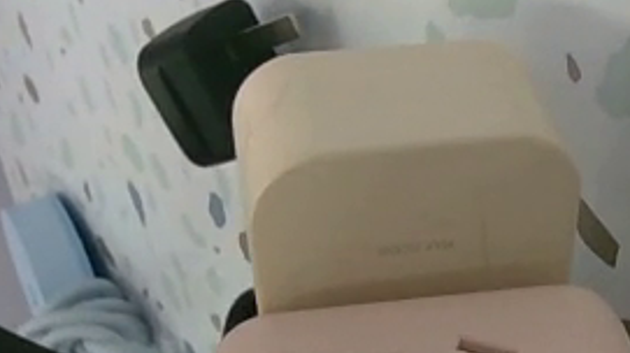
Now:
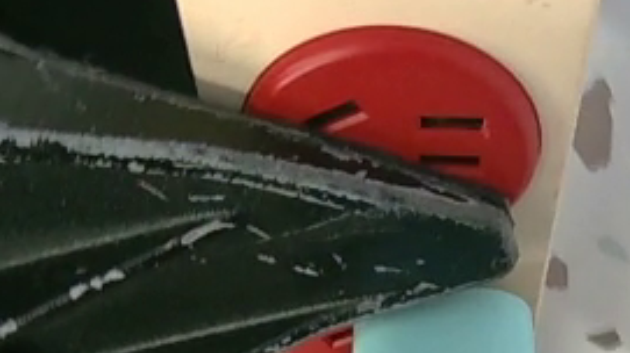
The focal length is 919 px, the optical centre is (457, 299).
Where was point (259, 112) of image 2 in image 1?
moved
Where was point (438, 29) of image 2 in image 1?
moved
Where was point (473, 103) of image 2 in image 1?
moved
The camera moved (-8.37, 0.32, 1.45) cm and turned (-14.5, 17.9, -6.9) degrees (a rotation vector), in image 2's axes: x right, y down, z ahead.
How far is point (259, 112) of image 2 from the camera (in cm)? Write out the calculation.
Same point in image 1: it moved, so can't triangulate
Depth by eye ≈ 10.4 cm
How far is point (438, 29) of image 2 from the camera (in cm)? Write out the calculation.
Same point in image 1: it moved, so can't triangulate
Depth by eye ≈ 9.9 cm
